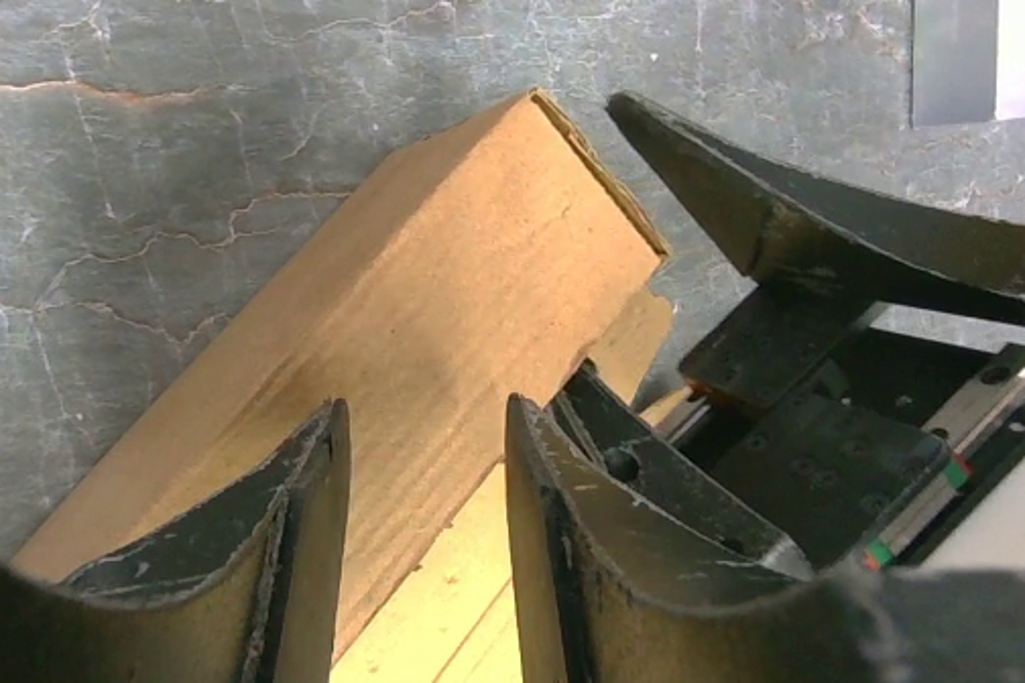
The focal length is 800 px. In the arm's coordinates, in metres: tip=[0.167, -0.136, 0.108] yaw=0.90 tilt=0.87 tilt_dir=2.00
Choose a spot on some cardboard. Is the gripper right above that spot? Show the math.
Cardboard: at (456, 287)
Going straight down, the gripper lands at: (394, 409)
Offset right in the image ≈ 0.015 m
Offset up in the image ≈ 0.025 m
Image right, in the arm's axes = (cos(yaw), sin(yaw)) = (cos(0.90), sin(0.90)) = (0.622, 0.783)
Image up, in the arm's axes = (-sin(yaw), cos(yaw)) = (-0.783, 0.622)
Move = offset right * image right + offset up * image up = 0.015 * (0.622, 0.783) + 0.025 * (-0.783, 0.622) = (-0.010, 0.027) m
Target = tip + move = (0.167, -0.136) + (-0.010, 0.027) = (0.157, -0.109) m
Distance to move = sqrt((-0.010)^2 + 0.027^2) = 0.029 m
Lined up (within 0.02 m)? 0.029 >= 0.02, so no
